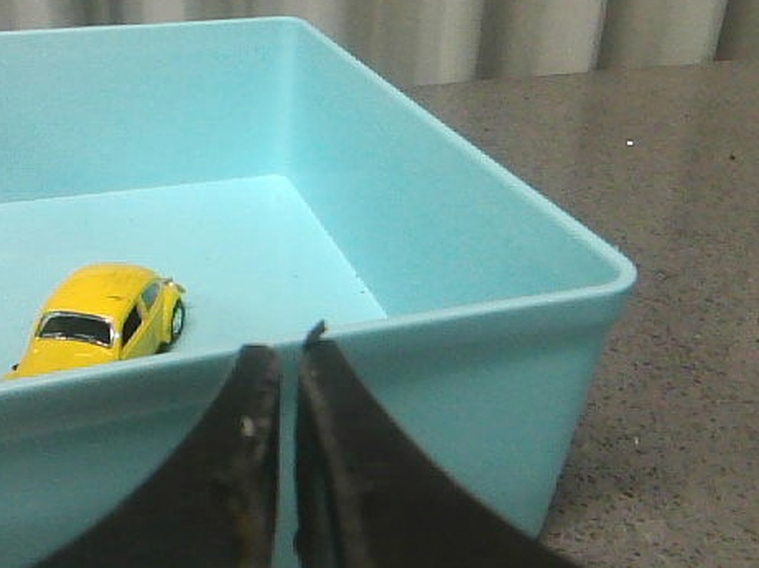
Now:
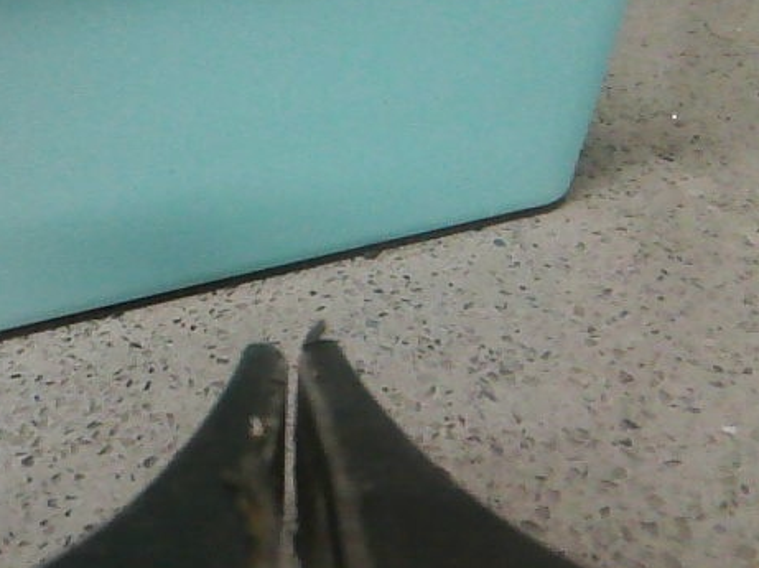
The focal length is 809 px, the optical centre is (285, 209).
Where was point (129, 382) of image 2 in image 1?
out of view
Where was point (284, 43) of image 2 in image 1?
hidden
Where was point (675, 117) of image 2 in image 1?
[637, 443]
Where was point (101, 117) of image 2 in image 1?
hidden
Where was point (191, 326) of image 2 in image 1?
out of view
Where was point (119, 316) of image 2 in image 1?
out of view
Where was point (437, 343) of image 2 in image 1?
out of view
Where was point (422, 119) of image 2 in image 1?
hidden
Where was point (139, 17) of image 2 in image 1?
hidden
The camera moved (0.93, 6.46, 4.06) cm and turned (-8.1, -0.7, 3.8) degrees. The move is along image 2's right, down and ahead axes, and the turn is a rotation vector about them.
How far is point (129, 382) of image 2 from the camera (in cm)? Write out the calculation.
Match in image 1: out of view, so can't triangulate
Estimated depth ≈ 18.1 cm
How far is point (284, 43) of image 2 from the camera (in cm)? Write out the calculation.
Match in image 1: hidden, so can't triangulate
Estimated depth ≈ 16.7 cm
